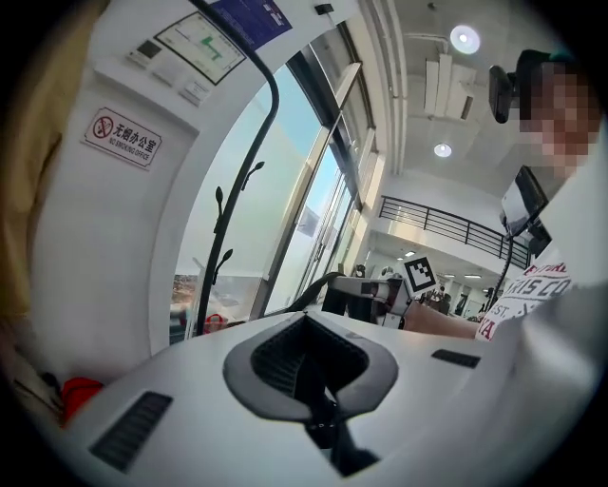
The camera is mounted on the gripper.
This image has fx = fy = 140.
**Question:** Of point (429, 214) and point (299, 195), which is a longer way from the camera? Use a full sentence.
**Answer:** Measured from the camera, the farther of point (429, 214) and point (299, 195) is point (429, 214).

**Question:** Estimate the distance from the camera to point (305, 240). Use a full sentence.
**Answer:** In camera coordinates, point (305, 240) has a depth of 1.88 m.

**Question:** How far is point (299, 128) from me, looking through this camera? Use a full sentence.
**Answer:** The picture puts point (299, 128) at a depth of 1.20 m.

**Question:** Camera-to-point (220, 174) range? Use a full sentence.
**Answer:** The distance between the lens and point (220, 174) is 0.79 m.

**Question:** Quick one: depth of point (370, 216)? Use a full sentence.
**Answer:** The distance from the camera to point (370, 216) comes out to 3.55 m.

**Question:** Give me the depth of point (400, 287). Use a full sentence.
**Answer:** Along the camera's viewing axis, point (400, 287) is 0.19 m out.

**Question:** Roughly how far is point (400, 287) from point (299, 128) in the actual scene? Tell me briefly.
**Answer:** Straight-line distance, point (400, 287) to point (299, 128): 1.58 m.

